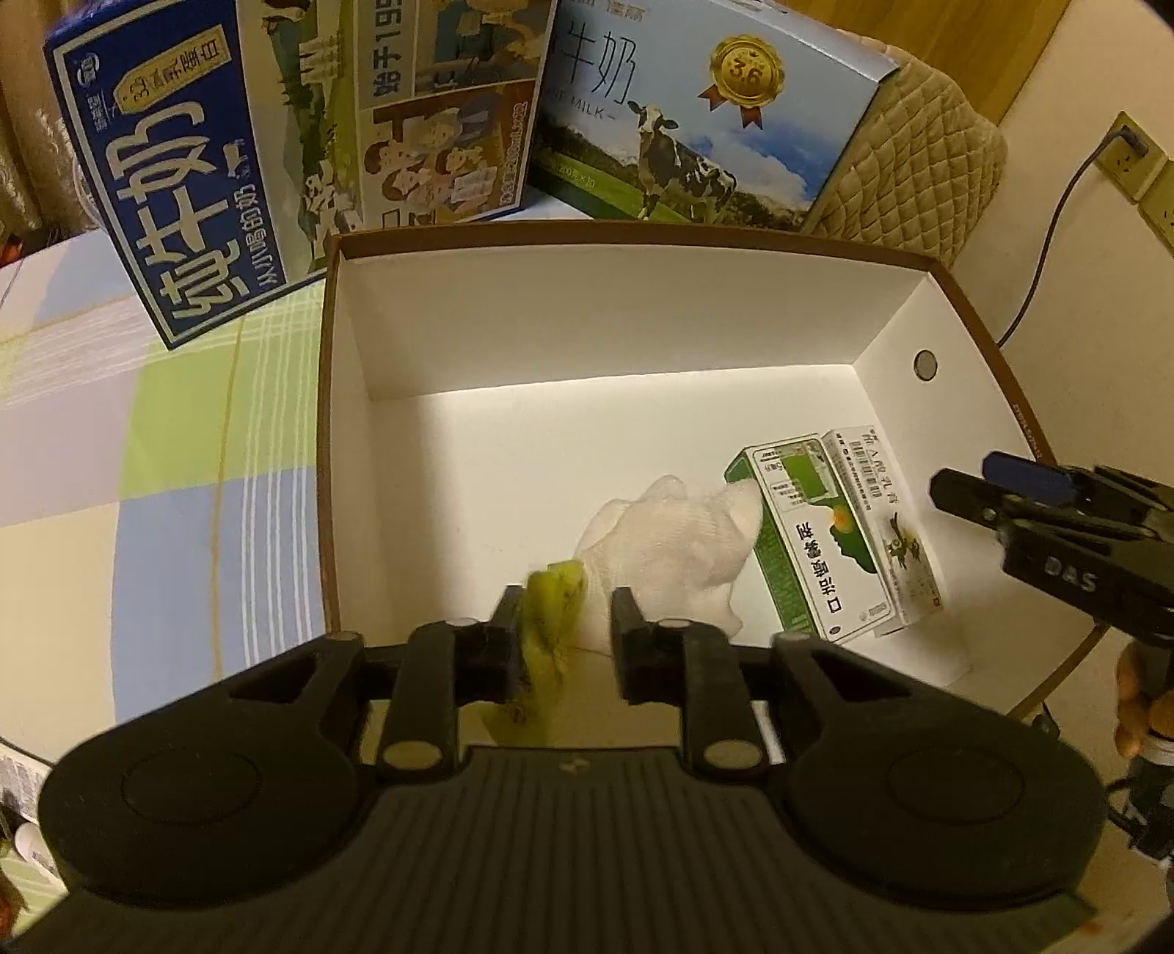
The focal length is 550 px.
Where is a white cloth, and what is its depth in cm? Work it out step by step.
Pixel: (679, 548)
Edges: (584, 565), (744, 563)
Size in pixels = √((744 - 584)² + (565 - 563)²) = 160 px
Physical size ≈ 7.1 cm
Distance from the camera = focal length × physical size / size in pixels = 550 × 7.1 / 160 = 24.4 cm
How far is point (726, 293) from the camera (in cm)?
27.2
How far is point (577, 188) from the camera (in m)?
0.385
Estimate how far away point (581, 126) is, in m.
0.341
